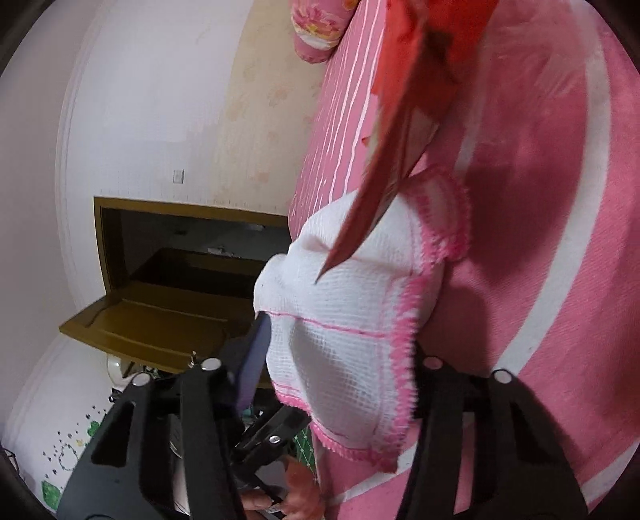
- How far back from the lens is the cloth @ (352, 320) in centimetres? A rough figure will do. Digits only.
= 9
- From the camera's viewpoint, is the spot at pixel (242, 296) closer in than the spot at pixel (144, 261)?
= No.
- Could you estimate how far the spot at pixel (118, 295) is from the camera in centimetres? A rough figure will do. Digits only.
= 151
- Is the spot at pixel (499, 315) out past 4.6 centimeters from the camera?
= Yes.
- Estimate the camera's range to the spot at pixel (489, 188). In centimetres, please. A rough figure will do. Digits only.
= 9
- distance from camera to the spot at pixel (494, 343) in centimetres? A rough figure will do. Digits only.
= 7
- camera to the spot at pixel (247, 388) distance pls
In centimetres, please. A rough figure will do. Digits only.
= 8
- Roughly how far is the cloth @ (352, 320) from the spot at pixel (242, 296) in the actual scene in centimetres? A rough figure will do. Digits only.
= 293
